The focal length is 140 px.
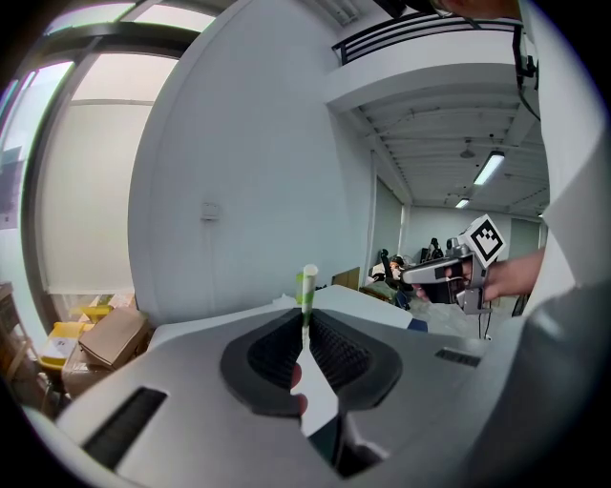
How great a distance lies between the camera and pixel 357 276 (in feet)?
5.731

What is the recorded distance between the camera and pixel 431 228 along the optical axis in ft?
13.224

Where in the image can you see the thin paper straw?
(305, 285)

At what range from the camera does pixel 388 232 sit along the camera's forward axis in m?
3.237

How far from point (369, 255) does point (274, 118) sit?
6.270 feet

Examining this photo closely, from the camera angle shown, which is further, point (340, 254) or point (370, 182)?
point (370, 182)

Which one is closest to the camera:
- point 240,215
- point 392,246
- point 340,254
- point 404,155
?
point 240,215

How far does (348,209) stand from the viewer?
1.432 m

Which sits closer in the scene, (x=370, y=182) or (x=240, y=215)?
(x=240, y=215)

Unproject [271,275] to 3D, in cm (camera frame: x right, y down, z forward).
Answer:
(-21.1, 20.6, 86.2)

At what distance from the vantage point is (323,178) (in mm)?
1086

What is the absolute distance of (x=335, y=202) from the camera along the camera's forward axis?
49.06 inches

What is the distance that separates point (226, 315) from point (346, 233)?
48.92 inches

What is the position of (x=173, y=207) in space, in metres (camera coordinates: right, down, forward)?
(-0.542, -0.146, 0.458)

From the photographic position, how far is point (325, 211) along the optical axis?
3.791 ft

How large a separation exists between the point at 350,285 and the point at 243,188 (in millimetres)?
1519

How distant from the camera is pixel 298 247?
99.2 centimetres

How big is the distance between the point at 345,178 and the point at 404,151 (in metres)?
1.660
